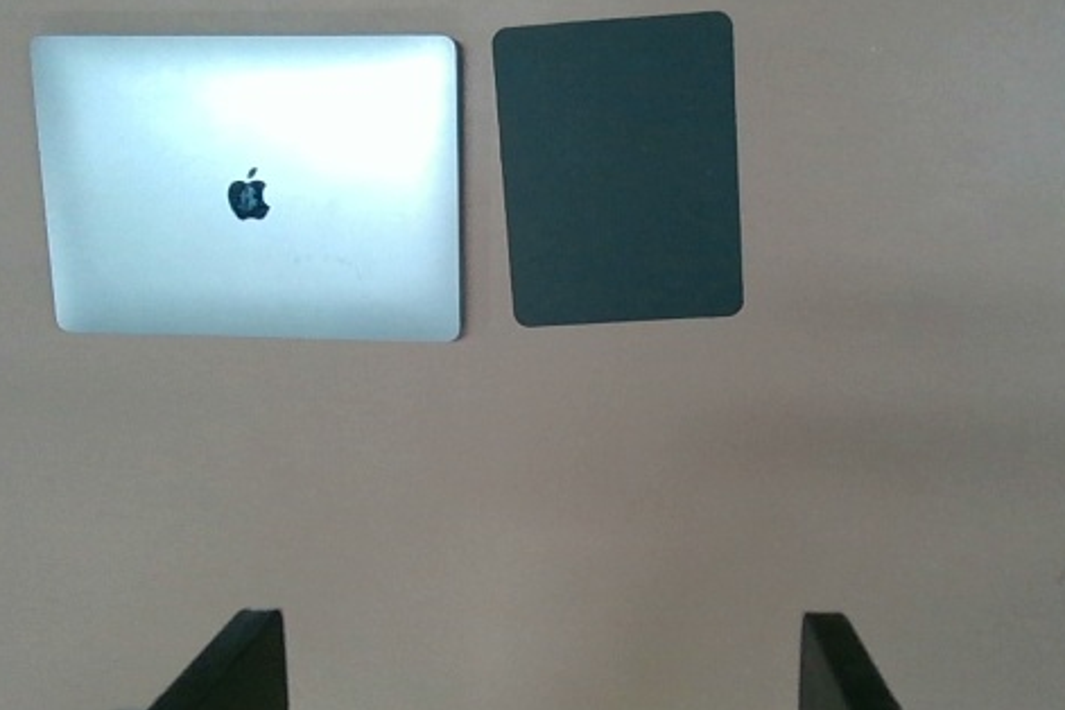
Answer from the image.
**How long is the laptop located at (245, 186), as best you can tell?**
approx. 12.0 inches

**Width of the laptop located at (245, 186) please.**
approx. 8.3 inches

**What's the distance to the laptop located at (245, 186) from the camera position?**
approx. 24.5 inches

